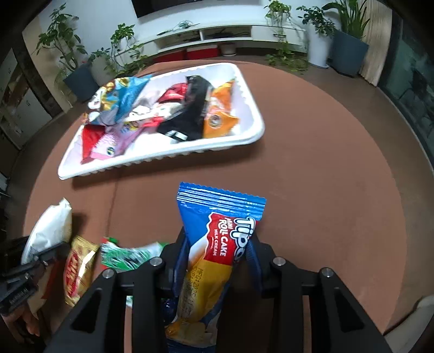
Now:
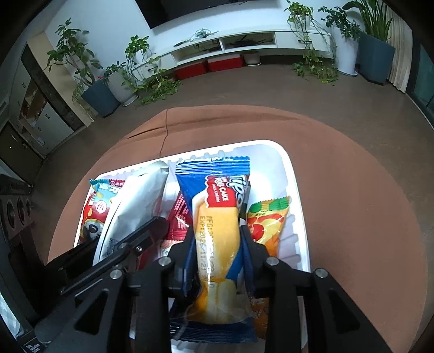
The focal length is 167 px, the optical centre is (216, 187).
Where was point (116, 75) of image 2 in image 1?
[100, 60]
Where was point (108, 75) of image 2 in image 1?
[92, 60]
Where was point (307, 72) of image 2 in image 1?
[279, 62]
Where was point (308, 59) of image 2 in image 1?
[281, 51]
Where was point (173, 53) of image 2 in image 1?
[156, 41]
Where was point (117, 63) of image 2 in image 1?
[101, 49]
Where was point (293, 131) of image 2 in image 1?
[246, 68]
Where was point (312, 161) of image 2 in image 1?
[257, 77]
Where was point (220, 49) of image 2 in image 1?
[199, 39]
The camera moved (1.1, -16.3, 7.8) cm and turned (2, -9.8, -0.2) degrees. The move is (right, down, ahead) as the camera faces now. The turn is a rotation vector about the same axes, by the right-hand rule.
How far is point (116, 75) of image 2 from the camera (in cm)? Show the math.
In image 1: (100, 60)
Lens distortion: too large to triangulate
Depth ~ 138.9 cm
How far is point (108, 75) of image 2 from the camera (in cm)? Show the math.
In image 1: (92, 60)
Lens distortion: too large to triangulate
Depth ~ 136.5 cm
